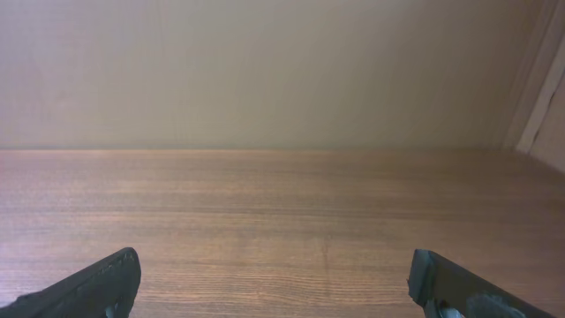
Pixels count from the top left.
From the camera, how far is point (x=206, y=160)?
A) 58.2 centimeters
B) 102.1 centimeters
A
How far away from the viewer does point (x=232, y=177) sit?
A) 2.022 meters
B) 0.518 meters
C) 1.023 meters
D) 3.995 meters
B
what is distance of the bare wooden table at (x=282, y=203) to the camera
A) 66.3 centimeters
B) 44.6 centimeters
B
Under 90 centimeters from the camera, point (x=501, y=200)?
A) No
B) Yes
B
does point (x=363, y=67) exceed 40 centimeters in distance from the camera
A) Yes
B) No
A
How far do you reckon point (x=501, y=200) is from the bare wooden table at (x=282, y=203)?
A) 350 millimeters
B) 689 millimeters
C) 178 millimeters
A
